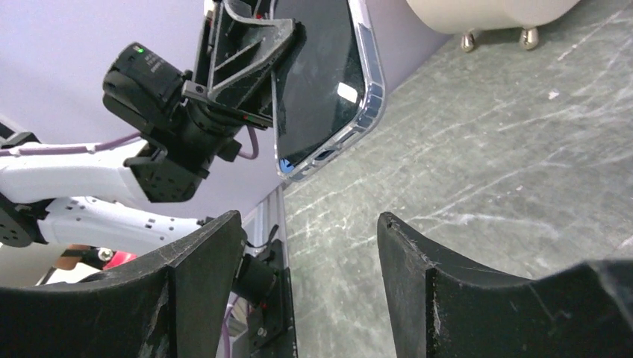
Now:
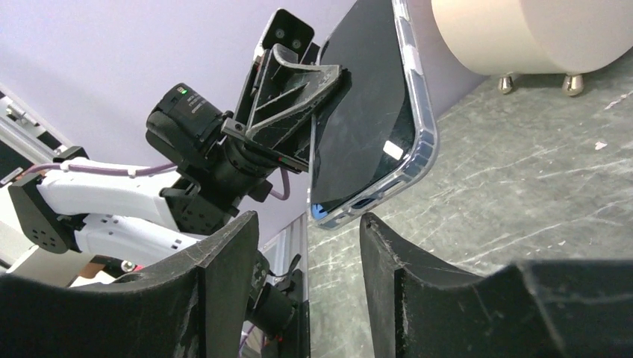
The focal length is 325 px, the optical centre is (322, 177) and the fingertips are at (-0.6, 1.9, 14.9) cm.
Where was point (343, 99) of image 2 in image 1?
[299, 55]
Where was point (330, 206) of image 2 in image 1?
[296, 160]
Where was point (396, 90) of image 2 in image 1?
[347, 44]
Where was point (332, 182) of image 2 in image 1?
[296, 137]
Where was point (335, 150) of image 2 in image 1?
[296, 106]
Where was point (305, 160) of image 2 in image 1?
[270, 117]
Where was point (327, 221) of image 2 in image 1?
[294, 174]
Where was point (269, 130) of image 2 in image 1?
[231, 90]
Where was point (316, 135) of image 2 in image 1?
[276, 92]
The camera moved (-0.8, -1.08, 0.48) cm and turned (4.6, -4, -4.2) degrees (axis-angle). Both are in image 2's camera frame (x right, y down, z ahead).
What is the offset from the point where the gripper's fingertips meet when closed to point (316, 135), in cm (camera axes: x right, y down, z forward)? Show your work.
Match in image 1: (276, 92)
Lens distortion: small
With the camera's turn undone = (276, 92) rotated by (-4.6, 4, 4.2) degrees = (305, 118)
Disparity in y = 118 - 135 = -17 px
Pixels from centre = 118 - 177 = -59 px
Depth = (focal length · move down - pixels from centre · move ahead) / disparity = (325 · (-1.08) - (-59) · 0.48) / (-17) = (-351 - (-28.32)) / (-17) = -322.68 / (-17) = 19.0 cm
Right of the camera = (x - centre x) · depth / focal length = (316 - 322) · 19.0 / 325 = -0.4 cm
Down from the camera = (y - centre y) · depth / focal length = (135 - 177) · 19.0 / 325 = -2.5 cm
From the fingertips = (right, down, depth) - fingertips = (-0.4, -2.5, 19.0) - (-0.6, 1.9, 14.9) = (0.2, -4.4, 4.1) cm
Would closing now pinch that exact spot? no
